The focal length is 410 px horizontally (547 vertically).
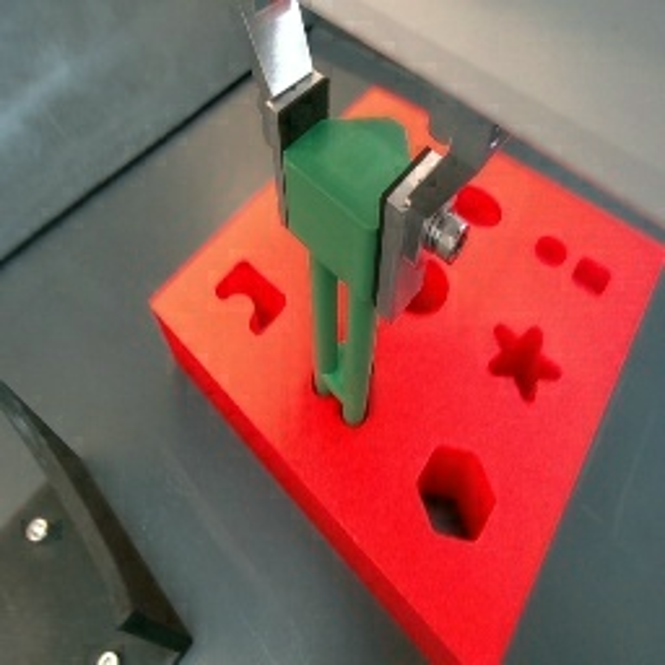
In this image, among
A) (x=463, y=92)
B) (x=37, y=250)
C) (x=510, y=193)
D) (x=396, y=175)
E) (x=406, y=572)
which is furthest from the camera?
(x=37, y=250)

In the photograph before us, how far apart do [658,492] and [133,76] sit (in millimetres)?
469

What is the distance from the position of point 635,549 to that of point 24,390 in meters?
0.380

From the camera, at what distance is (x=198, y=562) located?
0.222 meters

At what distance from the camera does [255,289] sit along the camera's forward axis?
0.863ft

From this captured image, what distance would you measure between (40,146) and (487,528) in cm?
39.4

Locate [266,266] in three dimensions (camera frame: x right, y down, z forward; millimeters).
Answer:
(-36, -31, 250)

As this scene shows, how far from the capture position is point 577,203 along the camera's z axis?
0.865 feet

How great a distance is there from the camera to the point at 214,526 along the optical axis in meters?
0.230

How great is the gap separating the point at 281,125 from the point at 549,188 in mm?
221

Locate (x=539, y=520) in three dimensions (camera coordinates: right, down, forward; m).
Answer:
(0.094, 0.062, 0.177)

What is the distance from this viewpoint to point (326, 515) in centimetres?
19.2

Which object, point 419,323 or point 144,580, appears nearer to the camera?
point 144,580

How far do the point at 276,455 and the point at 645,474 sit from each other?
8.45 inches

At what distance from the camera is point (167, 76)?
390 mm

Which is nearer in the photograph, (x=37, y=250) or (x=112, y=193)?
(x=37, y=250)

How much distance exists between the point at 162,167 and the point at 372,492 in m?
0.303

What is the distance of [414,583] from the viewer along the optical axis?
6.62 inches

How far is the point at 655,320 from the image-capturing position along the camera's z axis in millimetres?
282

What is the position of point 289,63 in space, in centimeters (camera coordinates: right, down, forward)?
(-1.1, -6.2, 12.5)

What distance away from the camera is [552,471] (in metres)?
0.186

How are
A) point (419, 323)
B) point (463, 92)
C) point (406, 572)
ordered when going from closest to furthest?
point (463, 92) → point (406, 572) → point (419, 323)

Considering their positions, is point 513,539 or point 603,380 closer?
point 513,539
